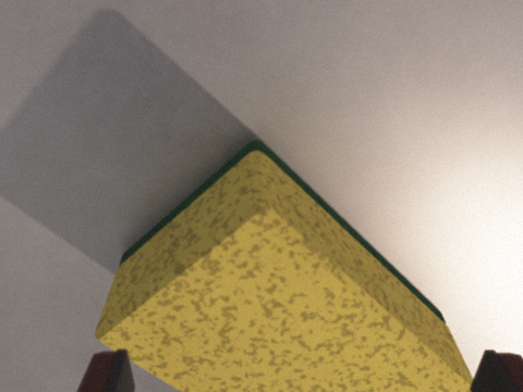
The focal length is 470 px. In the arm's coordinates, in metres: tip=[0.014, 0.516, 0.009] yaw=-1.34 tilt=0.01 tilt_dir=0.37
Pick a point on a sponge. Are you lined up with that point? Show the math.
Sponge: pixel (272, 296)
Spot straight below the gripper: (289, 264)
Offset right in the image ≈ -0.003 m
Offset up in the image ≈ -0.010 m
Image right, in the arm's axes = (cos(yaw), sin(yaw)) = (cos(-1.34), sin(-1.34)) = (0.229, -0.973)
Image up, in the arm's axes = (-sin(yaw), cos(yaw)) = (0.973, 0.229)
Move = offset right × image right + offset up × image up = -0.003 × (0.229, -0.973) + (-0.010) × (0.973, 0.229) = (-0.010, 0.001) m
Target = tip + move = (0.014, 0.516) + (-0.010, 0.001) = (0.004, 0.517) m
Distance to move = √((-0.010)² + 0.001²) = 0.010 m
Lined up (within 0.02 m)? 0.010 < 0.02, so yes
